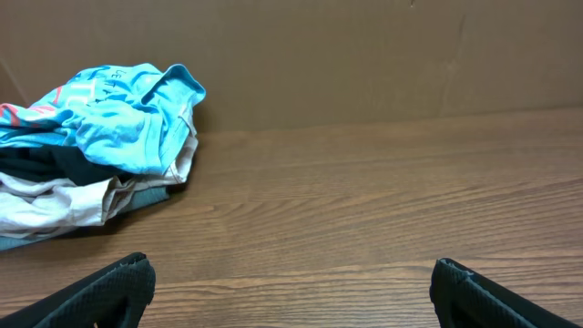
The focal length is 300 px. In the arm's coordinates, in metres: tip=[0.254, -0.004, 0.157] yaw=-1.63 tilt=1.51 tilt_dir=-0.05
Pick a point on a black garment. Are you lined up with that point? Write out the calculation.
Black garment: at (41, 164)
Where the gripper would land if it went straight down: below the picture
Gap right in the picture ~ -0.296 m
Gap up in the picture ~ 0.228 m
Picture right, in the arm's axes = (cos(yaw), sin(yaw)) = (cos(-1.63), sin(-1.63)) = (-0.059, -0.998)
Picture up, in the arm's axes = (-sin(yaw), cos(yaw)) = (0.998, -0.059)
Move = gap right * picture right + gap up * picture up = -0.296 * (-0.059, -0.998) + 0.228 * (0.998, -0.059) = (0.245, 0.282) m
New position = tip + move = (0.254, -0.004) + (0.245, 0.282) = (0.499, 0.278) m
Distance to move = sqrt(0.245**2 + 0.282**2) = 0.374 m
Lined up (within 0.02 m)? 0.374 >= 0.02, so no
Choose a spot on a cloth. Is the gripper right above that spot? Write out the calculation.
Cloth: at (118, 113)
Where the gripper would land if it went straight down: below the picture
Gap right in the picture ~ -0.218 m
Gap up in the picture ~ 0.281 m
Picture right, in the arm's axes = (cos(yaw), sin(yaw)) = (cos(-1.63), sin(-1.63)) = (-0.059, -0.998)
Picture up, in the arm's axes = (-sin(yaw), cos(yaw)) = (0.998, -0.059)
Move = gap right * picture right + gap up * picture up = -0.218 * (-0.059, -0.998) + 0.281 * (0.998, -0.059) = (0.293, 0.201) m
New position = tip + move = (0.254, -0.004) + (0.293, 0.201) = (0.547, 0.197) m
Distance to move = sqrt(0.293**2 + 0.201**2) = 0.355 m
Lined up (within 0.02 m)? 0.355 >= 0.02, so no
